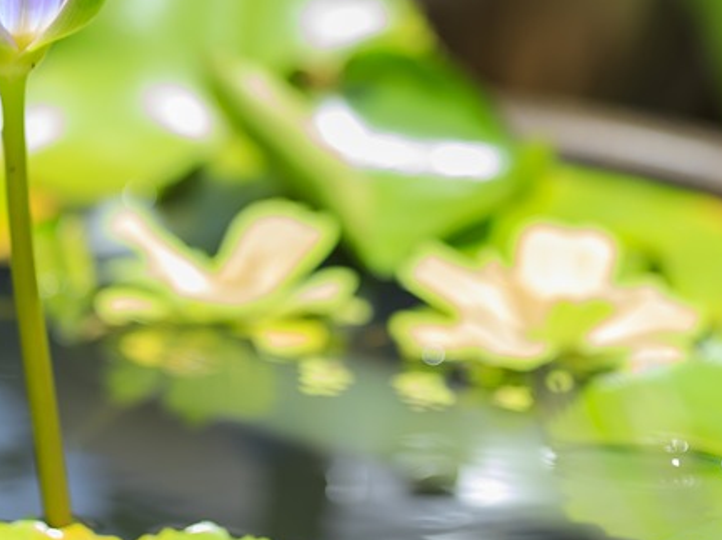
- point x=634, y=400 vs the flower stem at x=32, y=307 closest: the flower stem at x=32, y=307
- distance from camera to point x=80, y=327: 833 mm
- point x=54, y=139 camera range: 927 mm
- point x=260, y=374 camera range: 806 mm
